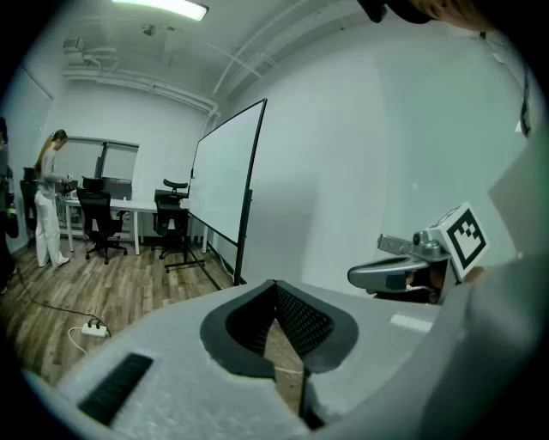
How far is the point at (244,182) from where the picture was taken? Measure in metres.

roughly 0.682 m

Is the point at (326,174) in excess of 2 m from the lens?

no

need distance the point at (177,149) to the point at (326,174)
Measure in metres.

roughly 2.819 m

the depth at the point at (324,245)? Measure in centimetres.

roughly 85.6 cm

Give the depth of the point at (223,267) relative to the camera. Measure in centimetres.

roughly 182.6 cm

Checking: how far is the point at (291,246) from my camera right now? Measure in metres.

roughly 1.047 m

